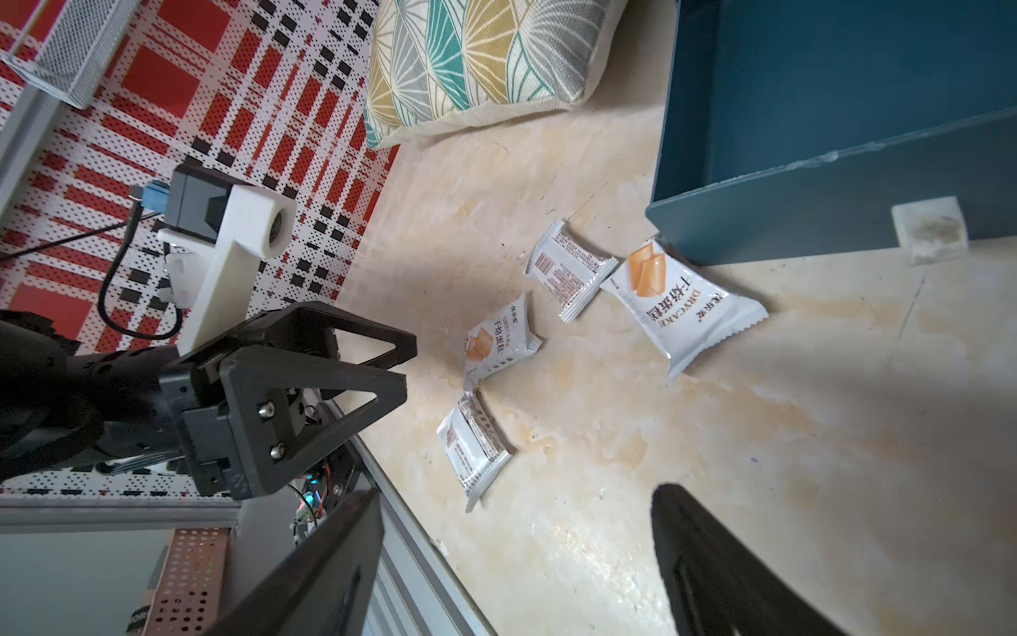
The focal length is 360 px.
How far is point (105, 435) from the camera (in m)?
0.183
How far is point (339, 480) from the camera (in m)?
0.419
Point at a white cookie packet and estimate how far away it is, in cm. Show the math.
Pixel: (686, 312)
Edges: (644, 245), (717, 343)
Span in the image = √((717 - 644)² + (343 - 245)²) = 122 px
True span ≈ 6.8 cm
Depth = focal length · true span / span in the image = 360 · 6.8 / 122 = 20.1 cm
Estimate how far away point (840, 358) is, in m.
0.158
